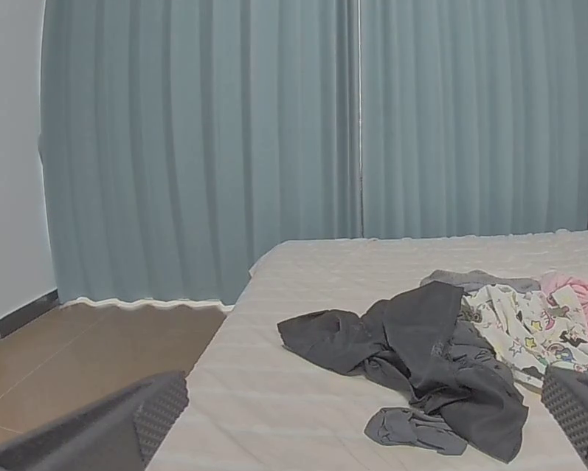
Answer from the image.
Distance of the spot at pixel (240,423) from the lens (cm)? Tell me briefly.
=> Looking through the camera, the spot at pixel (240,423) is about 51.6 cm away.
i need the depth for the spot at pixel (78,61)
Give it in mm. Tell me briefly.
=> Along the camera's viewing axis, the spot at pixel (78,61) is 1736 mm out.
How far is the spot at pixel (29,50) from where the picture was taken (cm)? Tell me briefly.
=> The spot at pixel (29,50) sits 165.2 cm from the camera.
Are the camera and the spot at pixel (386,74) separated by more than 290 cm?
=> No
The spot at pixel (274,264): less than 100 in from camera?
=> Yes
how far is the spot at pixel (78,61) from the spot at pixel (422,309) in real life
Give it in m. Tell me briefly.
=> Between the spot at pixel (422,309) and the spot at pixel (78,61), the distance is 2.005 m.
